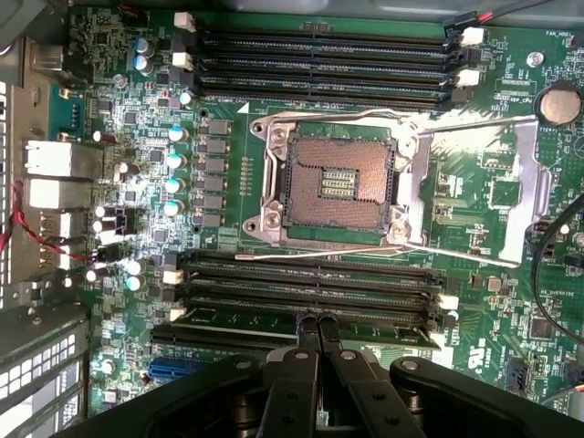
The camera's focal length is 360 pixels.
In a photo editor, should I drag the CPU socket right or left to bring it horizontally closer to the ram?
left
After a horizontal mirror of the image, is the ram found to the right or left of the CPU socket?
right
